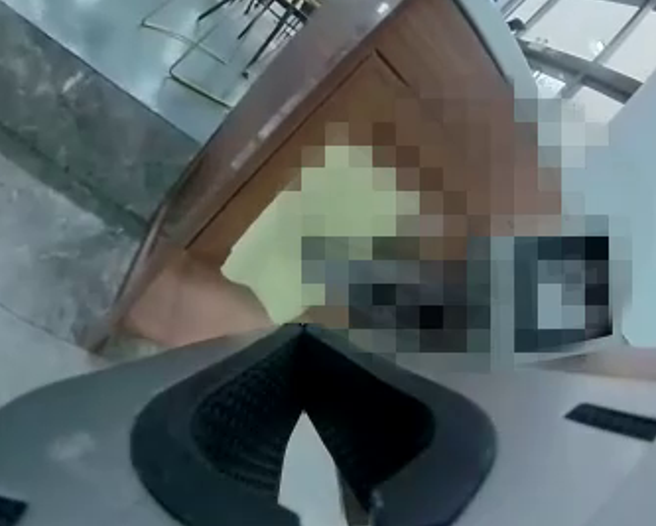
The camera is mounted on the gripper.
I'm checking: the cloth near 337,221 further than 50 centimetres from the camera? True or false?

false

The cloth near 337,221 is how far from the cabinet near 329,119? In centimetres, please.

roughly 8.8 centimetres

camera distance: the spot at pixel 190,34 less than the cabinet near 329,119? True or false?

false

